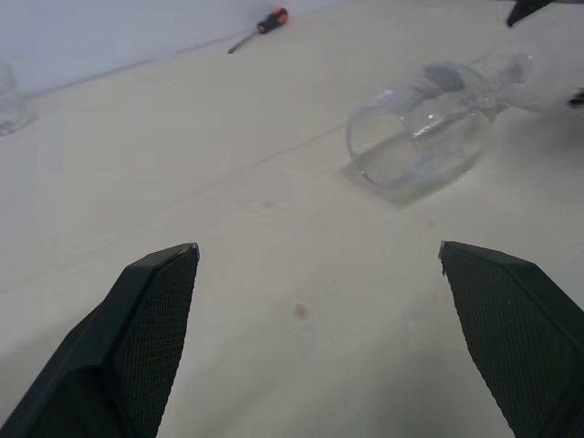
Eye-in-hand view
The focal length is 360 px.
[INFO] the spot at (16, 138) depth (from camera): 39.2 cm
[INFO] camera range to the spot at (29, 131): 40.1 cm
[INFO] the spot at (528, 319) distance from viewpoint: 6.6 cm
[INFO] straight-line distance the spot at (274, 227) to the spot at (495, 330): 16.3 cm
[INFO] the spot at (502, 297) depth value: 7.4 cm
[INFO] 3D dist the spot at (16, 138) to the spot at (528, 319): 49.0 cm
[INFO] lens-to-spot at (328, 135) distance: 30.6 cm
[INFO] range to the spot at (274, 227): 22.8 cm
